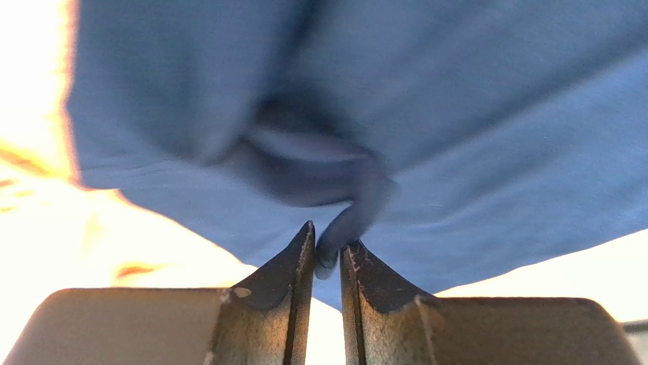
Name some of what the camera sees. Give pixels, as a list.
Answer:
- navy cloth (334, 240)

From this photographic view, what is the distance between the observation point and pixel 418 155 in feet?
0.518

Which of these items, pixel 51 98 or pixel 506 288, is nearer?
pixel 51 98

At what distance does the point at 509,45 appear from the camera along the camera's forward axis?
0.119 meters

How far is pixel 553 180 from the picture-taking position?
6.41 inches

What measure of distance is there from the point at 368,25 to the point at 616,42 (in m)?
0.087

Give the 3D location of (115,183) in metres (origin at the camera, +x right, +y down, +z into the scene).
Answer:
(-0.136, -0.001, 0.208)

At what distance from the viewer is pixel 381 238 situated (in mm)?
211

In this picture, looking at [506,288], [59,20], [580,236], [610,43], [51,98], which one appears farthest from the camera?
[506,288]

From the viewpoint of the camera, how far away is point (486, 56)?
0.122 m

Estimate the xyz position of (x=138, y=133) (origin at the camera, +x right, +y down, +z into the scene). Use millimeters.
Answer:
(-98, -27, 169)

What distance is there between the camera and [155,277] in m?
0.300

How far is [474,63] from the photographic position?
4.89 inches

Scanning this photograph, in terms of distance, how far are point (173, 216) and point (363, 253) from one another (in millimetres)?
173

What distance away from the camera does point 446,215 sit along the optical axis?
0.191m

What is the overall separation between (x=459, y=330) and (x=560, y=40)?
0.129 meters

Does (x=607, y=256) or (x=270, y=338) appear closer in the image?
(x=270, y=338)

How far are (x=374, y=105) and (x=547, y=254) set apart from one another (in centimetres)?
15.7
